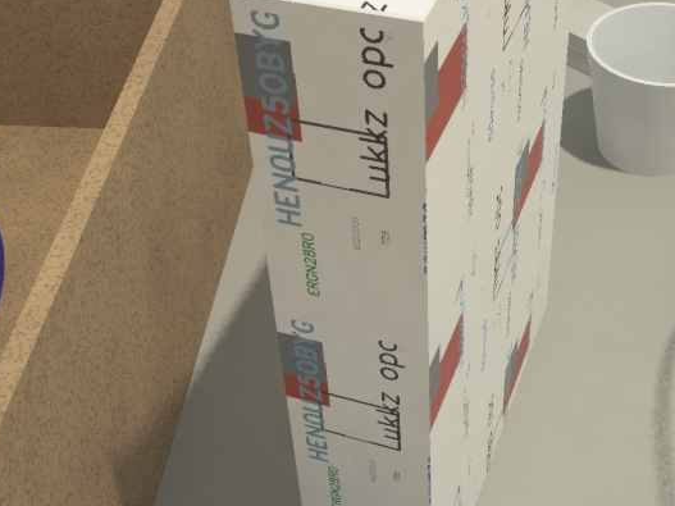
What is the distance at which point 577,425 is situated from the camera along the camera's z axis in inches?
22.94

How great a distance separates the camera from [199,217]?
2.043ft

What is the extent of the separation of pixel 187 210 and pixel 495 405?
0.183m

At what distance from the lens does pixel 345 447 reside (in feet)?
1.462

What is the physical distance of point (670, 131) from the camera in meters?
0.685

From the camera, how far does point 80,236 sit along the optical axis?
451 millimetres

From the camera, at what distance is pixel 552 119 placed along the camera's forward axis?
1.746 feet

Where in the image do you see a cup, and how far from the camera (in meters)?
[656,112], 0.674 meters

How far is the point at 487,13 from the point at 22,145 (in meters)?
0.478

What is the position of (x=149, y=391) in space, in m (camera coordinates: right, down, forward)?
(-0.087, 0.064, 0.548)

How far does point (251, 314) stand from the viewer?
65.3cm

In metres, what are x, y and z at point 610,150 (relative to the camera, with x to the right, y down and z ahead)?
(0.167, -0.063, 0.720)

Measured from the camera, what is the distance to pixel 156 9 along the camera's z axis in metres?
0.714
